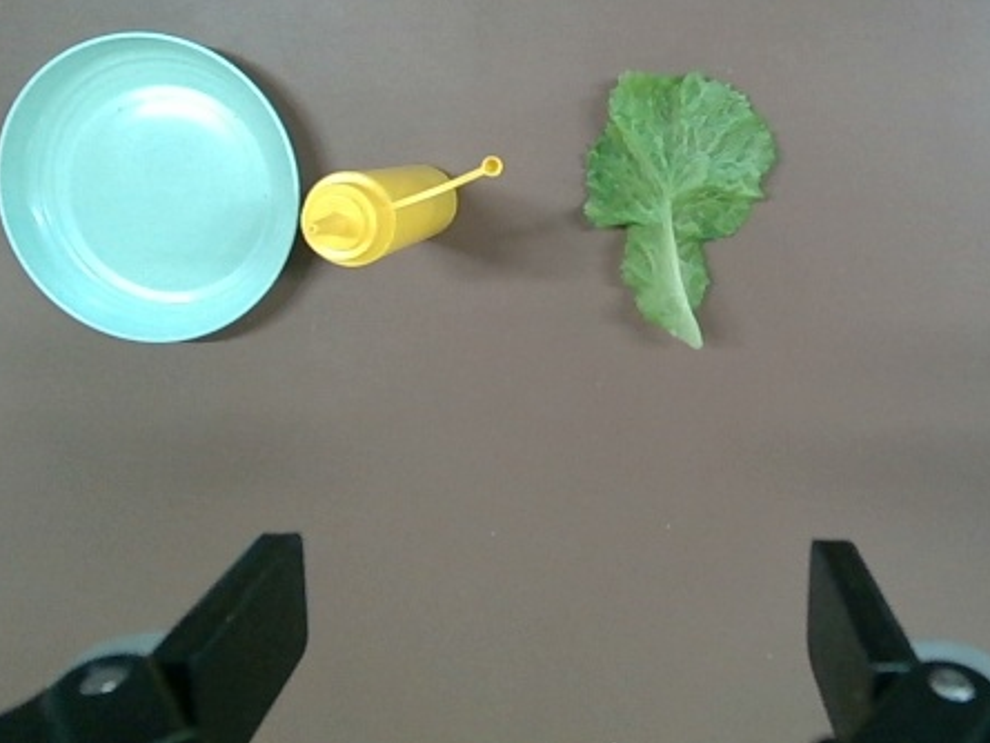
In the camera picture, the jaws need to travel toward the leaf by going up.
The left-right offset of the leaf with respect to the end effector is 53 millimeters to the right.
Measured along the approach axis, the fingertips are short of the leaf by 385 millimeters.
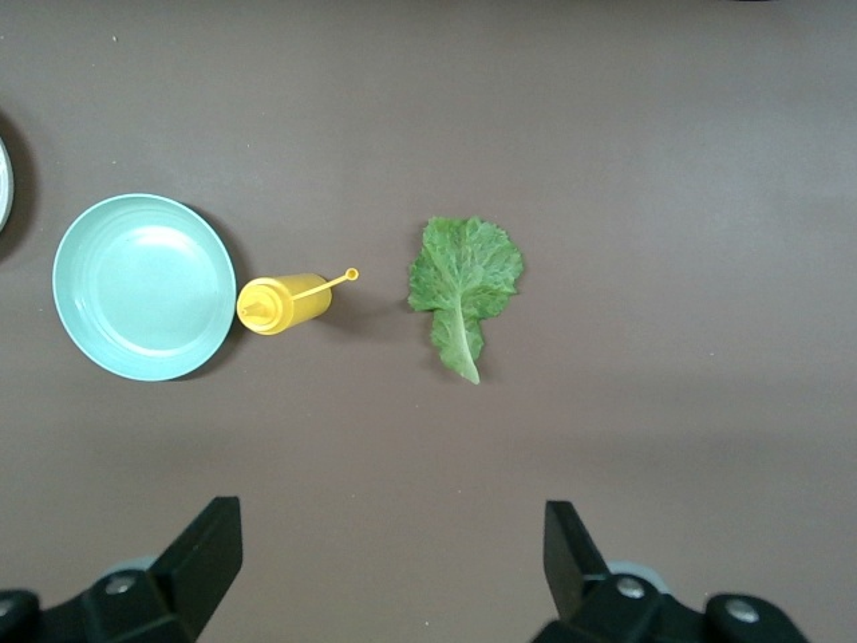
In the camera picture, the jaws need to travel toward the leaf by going up.
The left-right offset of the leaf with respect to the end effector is 53 millimeters to the right.
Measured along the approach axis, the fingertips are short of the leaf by 384 millimeters.
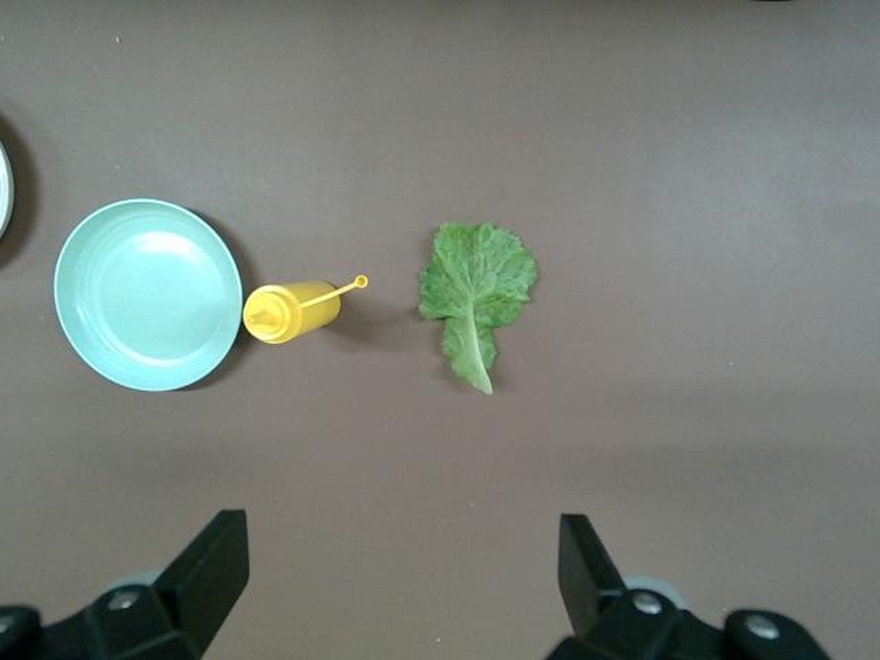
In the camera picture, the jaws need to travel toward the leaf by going up.
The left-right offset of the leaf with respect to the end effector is 53 millimeters to the right.
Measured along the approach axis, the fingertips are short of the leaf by 384 millimeters.
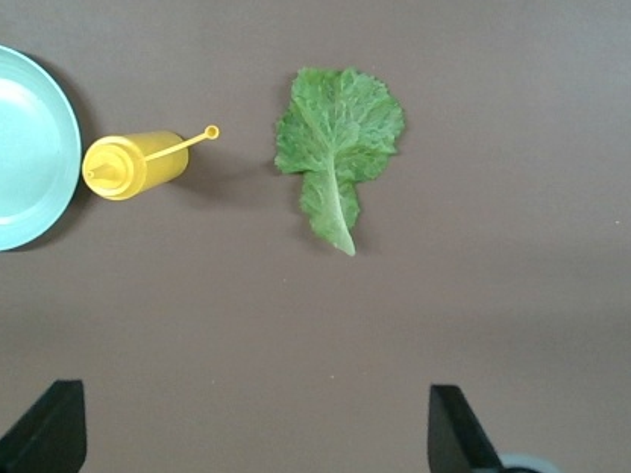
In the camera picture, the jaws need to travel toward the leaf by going up.
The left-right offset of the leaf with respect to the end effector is 54 millimeters to the right.
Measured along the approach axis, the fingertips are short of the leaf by 387 millimeters.
